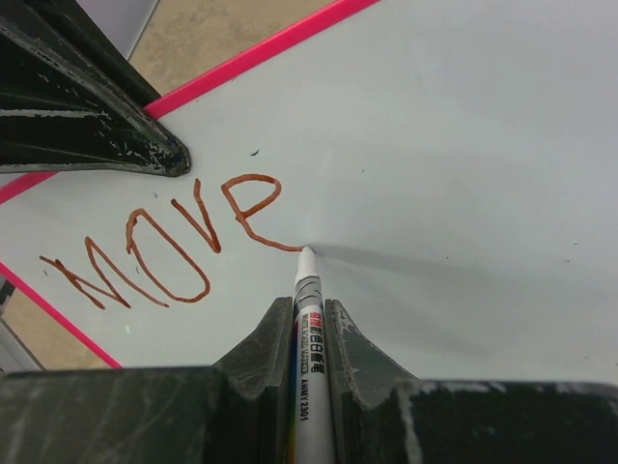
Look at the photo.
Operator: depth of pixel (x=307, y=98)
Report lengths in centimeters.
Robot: 15.0 cm
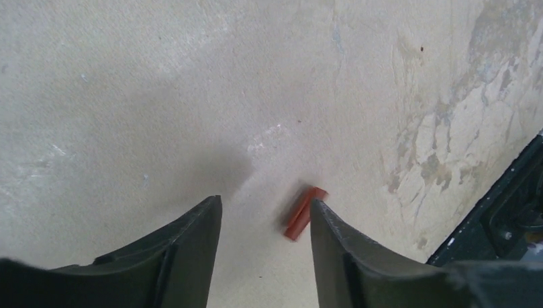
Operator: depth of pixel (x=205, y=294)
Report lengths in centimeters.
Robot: 11.4 cm
